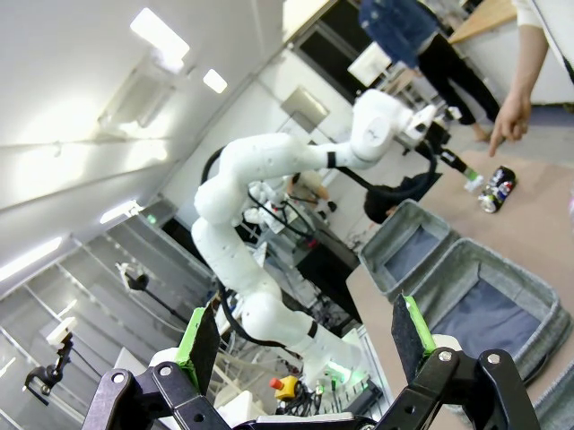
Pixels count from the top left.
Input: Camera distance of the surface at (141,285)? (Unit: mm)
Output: 2342 millimeters.
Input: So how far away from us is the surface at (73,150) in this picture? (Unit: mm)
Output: 2348 millimeters.
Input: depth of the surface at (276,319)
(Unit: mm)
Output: 850 millimeters.
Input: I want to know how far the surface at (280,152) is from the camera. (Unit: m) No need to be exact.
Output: 0.75 meters.
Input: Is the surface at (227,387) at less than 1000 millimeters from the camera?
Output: No.
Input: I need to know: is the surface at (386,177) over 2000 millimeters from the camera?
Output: Yes.
